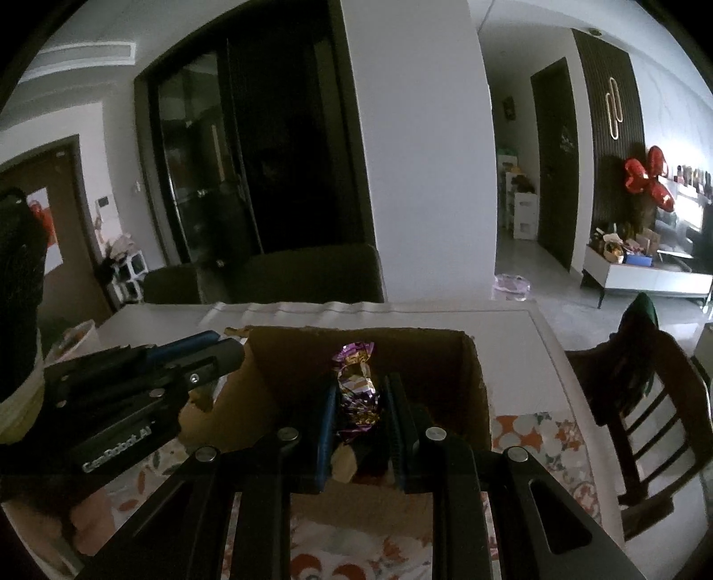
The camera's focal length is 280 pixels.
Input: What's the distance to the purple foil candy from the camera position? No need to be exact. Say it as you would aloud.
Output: Thirteen centimetres
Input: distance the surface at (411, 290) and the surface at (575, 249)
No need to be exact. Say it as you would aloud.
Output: One hundred eighty-one centimetres
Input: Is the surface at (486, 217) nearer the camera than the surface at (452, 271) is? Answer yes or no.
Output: Yes
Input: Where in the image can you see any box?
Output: (472, 379)
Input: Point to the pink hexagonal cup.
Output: Can't see any pink hexagonal cup
